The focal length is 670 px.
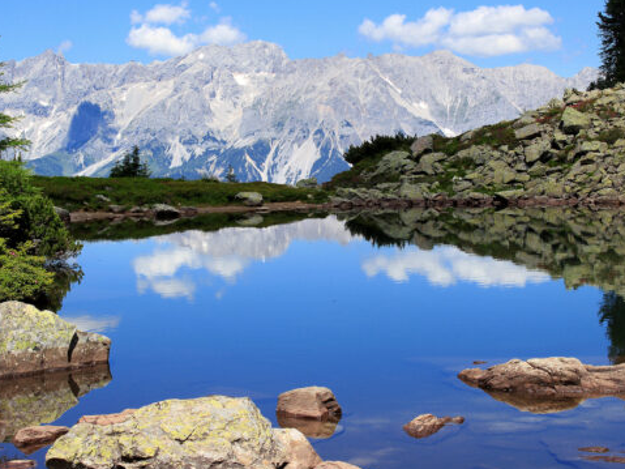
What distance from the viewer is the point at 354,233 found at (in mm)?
66441

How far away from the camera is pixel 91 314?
94.8 feet

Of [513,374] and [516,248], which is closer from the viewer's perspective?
[513,374]

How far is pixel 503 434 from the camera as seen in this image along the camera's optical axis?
47.7 ft

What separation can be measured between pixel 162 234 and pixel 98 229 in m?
11.0

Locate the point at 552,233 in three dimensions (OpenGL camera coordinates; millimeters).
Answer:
(19782, 107, -55519)

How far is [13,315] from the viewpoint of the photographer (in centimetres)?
1995

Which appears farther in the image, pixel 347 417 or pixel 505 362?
pixel 505 362

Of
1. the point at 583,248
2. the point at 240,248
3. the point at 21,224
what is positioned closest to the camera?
the point at 21,224

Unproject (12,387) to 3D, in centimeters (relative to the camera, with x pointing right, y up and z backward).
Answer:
(-824, -419, -1850)

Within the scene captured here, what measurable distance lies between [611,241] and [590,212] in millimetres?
29669

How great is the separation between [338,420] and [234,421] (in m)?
3.73

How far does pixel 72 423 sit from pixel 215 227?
59.4 meters

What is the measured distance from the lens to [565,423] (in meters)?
15.0

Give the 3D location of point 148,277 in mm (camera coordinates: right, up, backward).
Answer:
(-9688, -2538, -39680)

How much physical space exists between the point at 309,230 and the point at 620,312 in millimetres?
47469

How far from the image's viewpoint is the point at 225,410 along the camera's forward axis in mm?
12798

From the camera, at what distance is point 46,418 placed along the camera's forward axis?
16.2m

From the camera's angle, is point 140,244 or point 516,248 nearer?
point 516,248

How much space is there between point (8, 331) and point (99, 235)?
48.1 m

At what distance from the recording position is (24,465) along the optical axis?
43.2ft

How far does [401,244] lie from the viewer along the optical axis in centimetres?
5345

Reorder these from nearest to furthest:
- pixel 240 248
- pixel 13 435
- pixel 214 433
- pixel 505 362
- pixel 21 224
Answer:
pixel 214 433, pixel 13 435, pixel 505 362, pixel 21 224, pixel 240 248
